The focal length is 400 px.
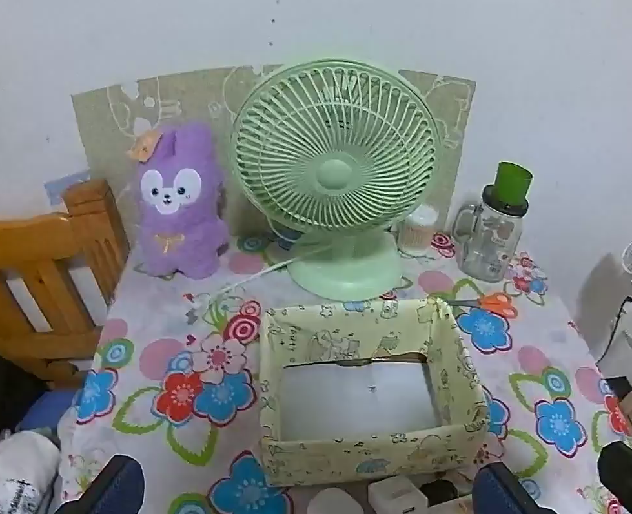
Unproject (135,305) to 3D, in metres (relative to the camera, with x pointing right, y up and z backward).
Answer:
(-0.262, -0.062, -0.533)

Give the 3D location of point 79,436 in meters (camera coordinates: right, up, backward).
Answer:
(-0.275, -0.192, -0.362)

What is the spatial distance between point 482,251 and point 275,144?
357 millimetres

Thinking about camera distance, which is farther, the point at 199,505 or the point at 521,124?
the point at 521,124

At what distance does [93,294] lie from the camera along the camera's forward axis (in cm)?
69.0

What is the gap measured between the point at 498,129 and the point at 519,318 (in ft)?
1.014

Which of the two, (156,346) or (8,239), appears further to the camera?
(8,239)

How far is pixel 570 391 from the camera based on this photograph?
428 mm

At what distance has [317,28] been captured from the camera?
48.1 centimetres

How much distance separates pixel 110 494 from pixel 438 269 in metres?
0.591

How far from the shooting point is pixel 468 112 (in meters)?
0.573

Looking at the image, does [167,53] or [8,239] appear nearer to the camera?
[167,53]

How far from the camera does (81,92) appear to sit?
0.477 m

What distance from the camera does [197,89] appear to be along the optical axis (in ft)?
1.687

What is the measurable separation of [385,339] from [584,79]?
58.3 centimetres

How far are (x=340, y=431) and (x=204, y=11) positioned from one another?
548mm

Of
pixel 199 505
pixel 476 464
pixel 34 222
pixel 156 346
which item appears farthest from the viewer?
pixel 34 222

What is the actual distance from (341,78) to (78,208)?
43.9 centimetres

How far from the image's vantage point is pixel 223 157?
57.8 cm

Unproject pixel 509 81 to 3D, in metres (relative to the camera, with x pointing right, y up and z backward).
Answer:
(0.301, 0.297, -0.538)

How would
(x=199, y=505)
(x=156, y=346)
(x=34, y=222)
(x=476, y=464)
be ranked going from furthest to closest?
(x=34, y=222) > (x=156, y=346) > (x=476, y=464) > (x=199, y=505)

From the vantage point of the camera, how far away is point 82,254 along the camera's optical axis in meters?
0.625

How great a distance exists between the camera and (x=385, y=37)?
19.53 inches
